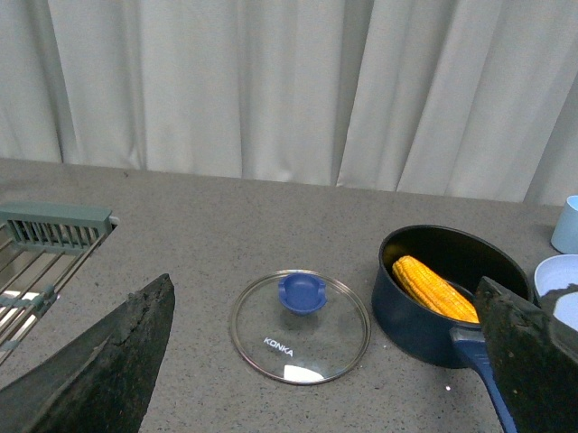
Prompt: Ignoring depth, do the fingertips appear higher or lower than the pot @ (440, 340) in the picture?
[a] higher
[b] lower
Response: a

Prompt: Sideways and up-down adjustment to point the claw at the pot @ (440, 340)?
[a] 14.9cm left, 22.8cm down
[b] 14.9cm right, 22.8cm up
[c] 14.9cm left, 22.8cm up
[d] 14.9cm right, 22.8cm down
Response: d

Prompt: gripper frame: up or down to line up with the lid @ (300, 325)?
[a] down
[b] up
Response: a

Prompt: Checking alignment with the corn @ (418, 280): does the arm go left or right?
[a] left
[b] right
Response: b

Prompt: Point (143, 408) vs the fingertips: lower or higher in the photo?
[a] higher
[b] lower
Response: b

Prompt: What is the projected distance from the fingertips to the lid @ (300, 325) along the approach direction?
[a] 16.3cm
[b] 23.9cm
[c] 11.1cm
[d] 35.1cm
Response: b

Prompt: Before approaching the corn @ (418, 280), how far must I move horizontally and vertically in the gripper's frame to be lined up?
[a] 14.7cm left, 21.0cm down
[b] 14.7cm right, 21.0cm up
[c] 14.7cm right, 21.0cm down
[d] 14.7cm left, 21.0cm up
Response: c

